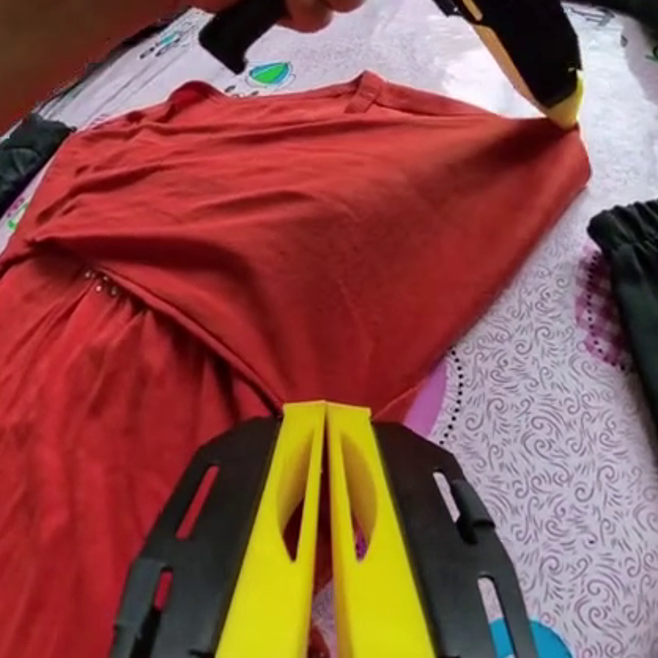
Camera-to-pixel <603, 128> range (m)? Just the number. 0.255
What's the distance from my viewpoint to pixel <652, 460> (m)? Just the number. 0.149
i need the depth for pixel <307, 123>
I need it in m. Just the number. 0.339
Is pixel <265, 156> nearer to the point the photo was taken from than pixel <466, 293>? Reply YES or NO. NO
